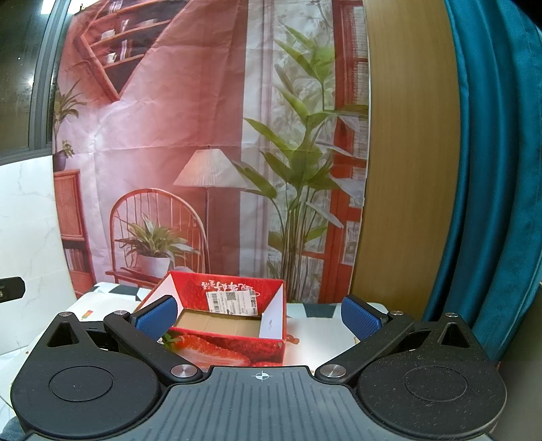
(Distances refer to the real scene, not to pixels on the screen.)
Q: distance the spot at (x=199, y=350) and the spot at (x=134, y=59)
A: About 96 cm.
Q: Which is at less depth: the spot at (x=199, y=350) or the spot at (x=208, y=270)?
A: the spot at (x=199, y=350)
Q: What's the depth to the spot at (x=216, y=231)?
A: Somewhere near 85 cm.
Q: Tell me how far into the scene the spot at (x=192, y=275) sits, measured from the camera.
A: Depth: 65 cm.
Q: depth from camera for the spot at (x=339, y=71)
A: Maybe 64 cm.
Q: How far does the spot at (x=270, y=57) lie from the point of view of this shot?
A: I'd say 65 cm.
